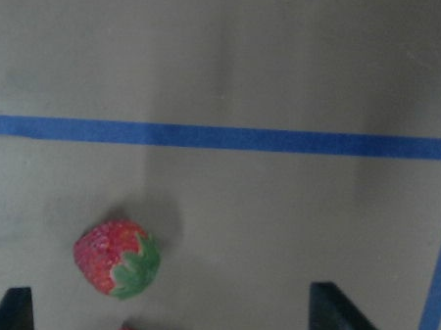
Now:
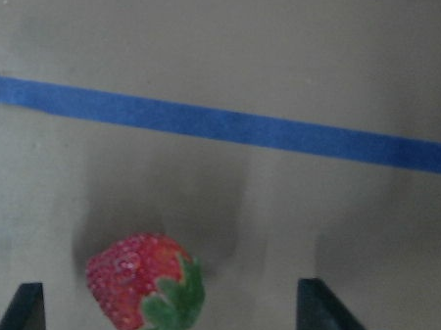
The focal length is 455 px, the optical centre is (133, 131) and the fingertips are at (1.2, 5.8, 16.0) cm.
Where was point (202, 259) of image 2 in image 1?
[160, 234]
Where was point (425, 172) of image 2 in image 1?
[316, 154]
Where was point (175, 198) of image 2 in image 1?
[135, 191]
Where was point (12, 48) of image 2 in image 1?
[1, 93]
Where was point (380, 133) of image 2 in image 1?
[279, 129]
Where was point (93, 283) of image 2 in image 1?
[78, 260]
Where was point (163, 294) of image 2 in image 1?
[127, 263]
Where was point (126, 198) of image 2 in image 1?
[98, 195]
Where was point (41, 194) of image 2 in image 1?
[34, 198]
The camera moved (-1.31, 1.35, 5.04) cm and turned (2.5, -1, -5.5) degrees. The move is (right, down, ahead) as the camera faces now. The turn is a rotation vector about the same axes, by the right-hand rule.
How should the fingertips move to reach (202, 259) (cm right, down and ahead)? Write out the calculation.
Match in image 1: (160, 234)
Lens distortion: small
Without the rotation = (160, 234) rotated by (-2.5, 1, 5.5) degrees = (157, 258)
Parallax in x = 157 − 202 = -45 px
Pixels from centre = 157 − 133 = 24 px
Depth = (focal length × move right − pixels from centre × move ahead) ÷ parallax = (455 × (-1.31) − 24 × 5.04) ÷ (-45) = (-596.05 − 120.96) ÷ (-45) = -717.01 ÷ (-45) = 15.9 cm
Right of the camera = (x − centre x) × depth ÷ focal length = (202 − 133) × 15.9 ÷ 455 = 2.4 cm
Down from the camera = (y − centre y) × depth ÷ focal length = (259 − 131) × 15.9 ÷ 455 = 4.5 cm
From the fingertips = (right, down, depth) − fingertips = (2.4, 4.5, 15.9) − (1.2, 5.8, 16.0) = (1.2, -1.3, -0.1) cm
If I closed now, would that point be between the fingertips? maybe
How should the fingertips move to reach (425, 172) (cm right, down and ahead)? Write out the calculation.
Match in image 1: (316, 154)
Lens distortion: small
Without the rotation = (316, 154) rotated by (-2.5, 1, 5.5) degrees = (322, 192)
Parallax in x = 322 − 425 = -103 px
Pixels from centre = 322 − 133 = 189 px
Depth = (focal length × move right − pixels from centre × move ahead) ÷ parallax = (455 × (-1.31) − 189 × 5.04) ÷ (-103) = (-596.05 − 952.56) ÷ (-103) = -1548.61 ÷ (-103) = 15.0 cm
Right of the camera = (x − centre x) × depth ÷ focal length = (425 − 133) × 15.0 ÷ 455 = 9.6 cm
Down from the camera = (y − centre y) × depth ÷ focal length = (172 − 131) × 15.0 ÷ 455 = 1.4 cm
From the fingertips = (right, down, depth) − fingertips = (9.6, 1.4, 15.0) − (1.2, 5.8, 16.0) = (8.4, -4.4, -1.0) cm
If I closed now, would that point be between the fingertips? no
